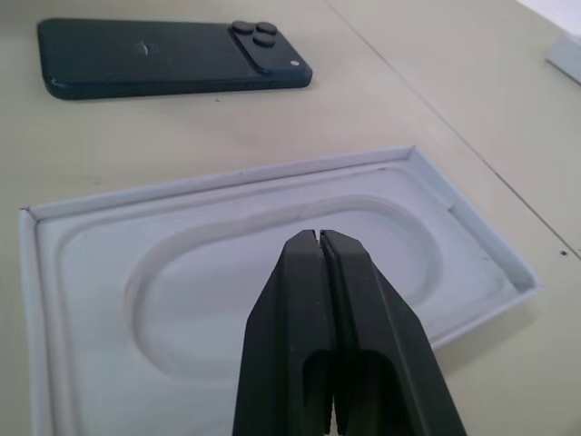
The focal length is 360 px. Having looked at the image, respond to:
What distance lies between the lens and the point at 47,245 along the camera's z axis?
12.6 cm

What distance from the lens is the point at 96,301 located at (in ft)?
0.393

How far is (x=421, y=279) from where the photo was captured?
0.539 ft

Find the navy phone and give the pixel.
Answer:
[172, 57]

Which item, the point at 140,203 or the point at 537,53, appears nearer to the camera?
the point at 140,203

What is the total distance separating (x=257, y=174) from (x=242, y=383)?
0.388 ft

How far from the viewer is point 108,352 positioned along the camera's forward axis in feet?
0.364

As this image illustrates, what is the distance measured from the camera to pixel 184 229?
0.142 metres

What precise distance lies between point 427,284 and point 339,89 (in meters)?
0.168

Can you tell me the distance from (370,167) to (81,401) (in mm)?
163

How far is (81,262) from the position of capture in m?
0.126

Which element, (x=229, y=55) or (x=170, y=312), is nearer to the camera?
(x=170, y=312)

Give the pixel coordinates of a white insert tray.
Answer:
(227, 272)

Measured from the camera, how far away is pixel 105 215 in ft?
0.448

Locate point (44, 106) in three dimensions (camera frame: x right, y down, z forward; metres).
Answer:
(-0.130, -0.060, 0.190)

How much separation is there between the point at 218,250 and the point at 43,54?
165 mm

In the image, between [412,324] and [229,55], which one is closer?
[412,324]

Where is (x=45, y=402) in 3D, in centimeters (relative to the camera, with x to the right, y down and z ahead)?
(-6.7, 5.1, 9.8)

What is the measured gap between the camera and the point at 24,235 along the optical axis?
12.6 centimetres
